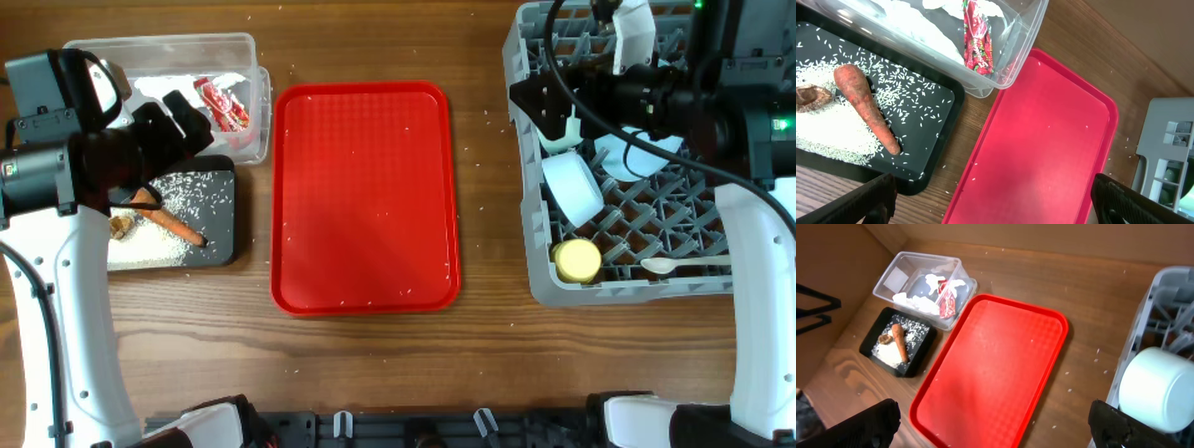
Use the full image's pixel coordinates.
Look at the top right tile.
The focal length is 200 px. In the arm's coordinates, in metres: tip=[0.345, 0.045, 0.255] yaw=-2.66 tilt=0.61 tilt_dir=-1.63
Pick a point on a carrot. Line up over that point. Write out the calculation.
Carrot: pixel (867, 109)
Spot straight below the gripper: (941, 140)
Offset right in the image ≈ -0.107 m
Offset up in the image ≈ 0.047 m
Image right, in the arm's axes = (cos(yaw), sin(yaw)) = (cos(-2.66), sin(-2.66)) = (-0.886, -0.463)
Image up, in the arm's axes = (-sin(yaw), cos(yaw)) = (0.463, -0.886)
Move = offset right · image right + offset up · image up = -0.107 · (-0.886, -0.463) + 0.047 · (0.463, -0.886) = (0.117, 0.008) m
New position = tip + move = (0.345, 0.045) + (0.117, 0.008) = (0.462, 0.053) m
Distance to move = √(0.117² + 0.008²) = 0.117 m
Lined up before moving (within 0.02 m)? 0.117 ≥ 0.02, so no
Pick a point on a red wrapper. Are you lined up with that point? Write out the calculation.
Red wrapper: pixel (976, 40)
Spot straight below the gripper: (941, 140)
Offset right in the image ≈ 0.053 m
Offset up in the image ≈ 0.174 m
Image right, in the arm's axes = (cos(yaw), sin(yaw)) = (cos(-2.66), sin(-2.66)) = (-0.886, -0.463)
Image up, in the arm's axes = (-sin(yaw), cos(yaw)) = (0.463, -0.886)
Move = offset right · image right + offset up · image up = 0.053 · (-0.886, -0.463) + 0.174 · (0.463, -0.886) = (0.034, -0.179) m
New position = tip + move = (0.345, 0.045) + (0.034, -0.179) = (0.379, -0.134) m
Distance to move = √(0.034² + (-0.179)²) = 0.182 m
Lined up (within 0.02 m)? 0.182 ≥ 0.02, so no
